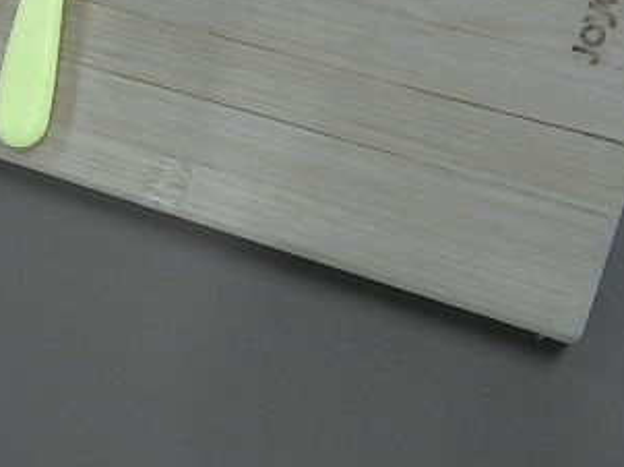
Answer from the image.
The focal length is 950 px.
How far does the point at (34, 323) lie from the point of view of this shot?
35.2 cm.
Depth to the point at (434, 337), please.
32.4 cm.
From where this photo was taken, how far away is the point at (160, 19)?
33.3 cm.
